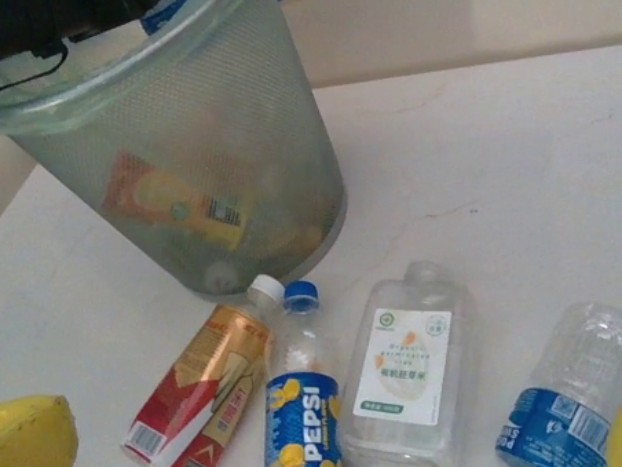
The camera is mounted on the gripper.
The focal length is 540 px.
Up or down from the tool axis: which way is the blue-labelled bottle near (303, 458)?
Down.
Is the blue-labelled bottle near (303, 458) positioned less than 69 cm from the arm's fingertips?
Yes.
